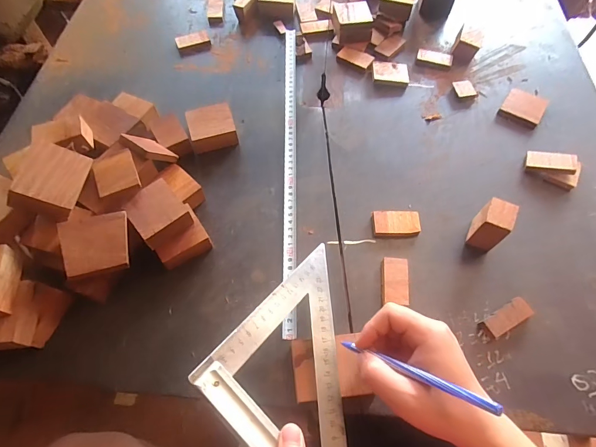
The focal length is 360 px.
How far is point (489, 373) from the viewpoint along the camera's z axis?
36.5 cm

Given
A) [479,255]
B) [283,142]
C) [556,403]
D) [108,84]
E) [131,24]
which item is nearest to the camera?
[556,403]

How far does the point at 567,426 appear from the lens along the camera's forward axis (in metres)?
0.34

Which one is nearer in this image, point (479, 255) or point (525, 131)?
point (479, 255)

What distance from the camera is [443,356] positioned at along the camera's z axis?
0.911ft

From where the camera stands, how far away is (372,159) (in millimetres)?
489

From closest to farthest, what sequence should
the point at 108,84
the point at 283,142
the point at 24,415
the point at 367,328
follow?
the point at 367,328
the point at 283,142
the point at 108,84
the point at 24,415

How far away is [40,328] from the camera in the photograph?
356mm

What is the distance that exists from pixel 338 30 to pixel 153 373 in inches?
22.12

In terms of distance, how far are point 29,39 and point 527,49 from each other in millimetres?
1052

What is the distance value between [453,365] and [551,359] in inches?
6.83

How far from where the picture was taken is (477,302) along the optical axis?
0.40 meters

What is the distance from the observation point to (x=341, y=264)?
0.41 metres

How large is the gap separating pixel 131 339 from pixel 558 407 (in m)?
0.43

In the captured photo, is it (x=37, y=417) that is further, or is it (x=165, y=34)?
(x=37, y=417)

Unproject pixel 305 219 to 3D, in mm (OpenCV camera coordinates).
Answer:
(9, -5, 445)

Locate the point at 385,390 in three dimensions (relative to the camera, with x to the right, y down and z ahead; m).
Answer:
(0.066, 0.127, 0.273)

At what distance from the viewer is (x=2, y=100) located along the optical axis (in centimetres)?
60.8

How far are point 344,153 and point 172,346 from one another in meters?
0.32

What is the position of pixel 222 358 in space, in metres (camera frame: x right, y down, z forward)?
(-0.062, 0.110, 0.292)

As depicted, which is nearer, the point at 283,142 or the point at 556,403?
the point at 556,403

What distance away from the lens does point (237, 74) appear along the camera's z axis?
573mm

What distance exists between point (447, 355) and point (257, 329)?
0.16 metres
